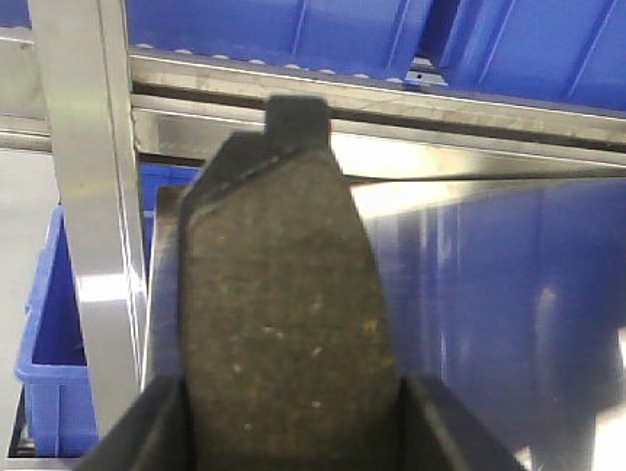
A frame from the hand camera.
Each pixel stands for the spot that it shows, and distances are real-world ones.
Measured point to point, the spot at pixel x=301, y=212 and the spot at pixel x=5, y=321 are 169.0 cm apart.
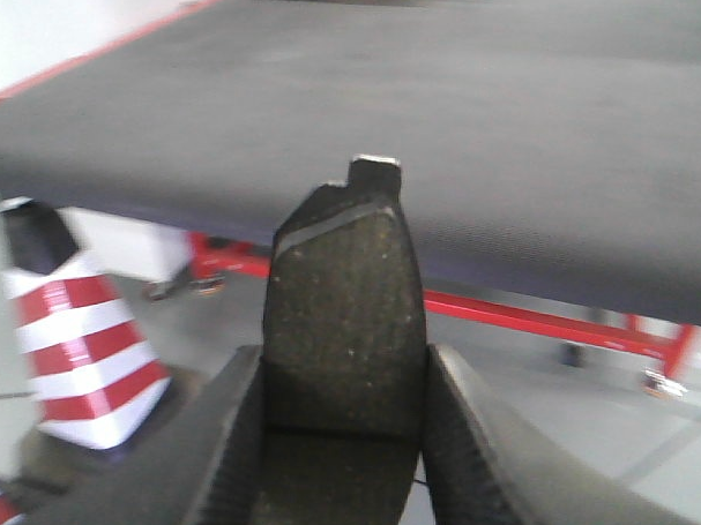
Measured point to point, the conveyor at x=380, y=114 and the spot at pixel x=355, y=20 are 47.8 cm apart.
